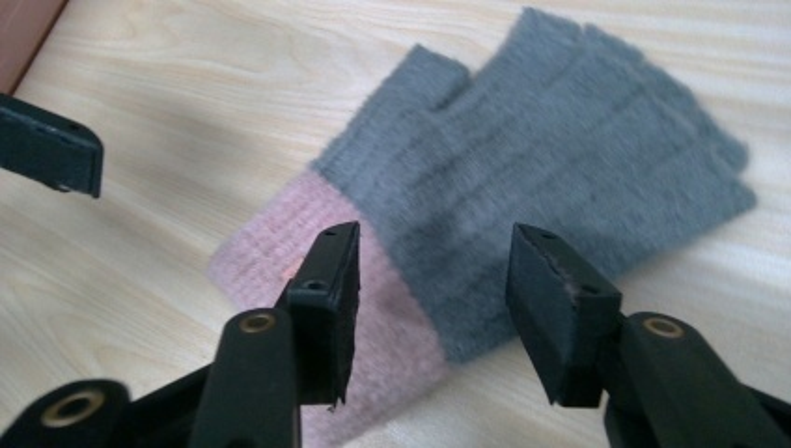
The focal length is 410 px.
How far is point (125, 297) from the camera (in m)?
0.202
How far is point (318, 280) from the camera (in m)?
0.074
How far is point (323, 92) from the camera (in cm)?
19.2
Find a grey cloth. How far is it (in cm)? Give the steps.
Pixel: (569, 144)
Edges: (380, 238), (672, 80)
Size in pixels = sqrt((672 - 380)^2 + (238 - 80)^2) = 332 px
Real size: about 11.0 cm
Depth = focal length * real size / size in pixels = 410 * 11.0 / 332 = 13.6 cm
